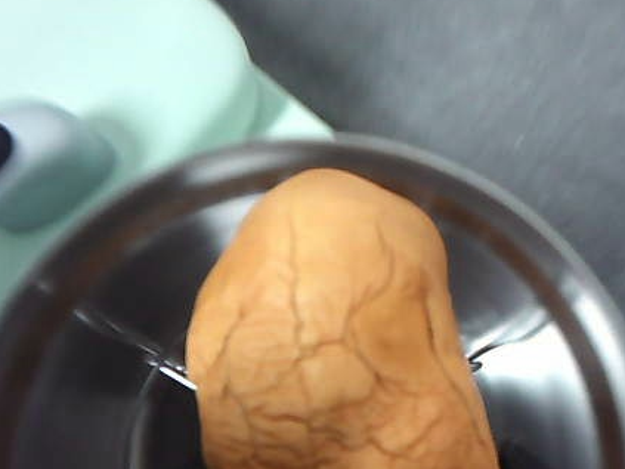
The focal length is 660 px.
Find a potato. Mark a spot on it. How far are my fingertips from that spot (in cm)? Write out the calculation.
Where the fingertips would meet: at (365, 467), depth ~ 12.3 cm
Potato: at (350, 453), depth ~ 9.1 cm
Ahead = object depth - fingertip depth = 9.1 - 12.3 = -3.2 cm
Right of the fingertips ~ -0.2 cm
Down from the fingertips ~ -1.0 cm
Straight-line distance = sqrt(ahead**2 + right**2 + down**2) = sqrt((-3.2)**2 + (-0.2)**2 + (-1.0)**2) = 3.4 cm
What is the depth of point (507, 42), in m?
0.318
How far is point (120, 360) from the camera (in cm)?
17.6
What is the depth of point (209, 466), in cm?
9.8
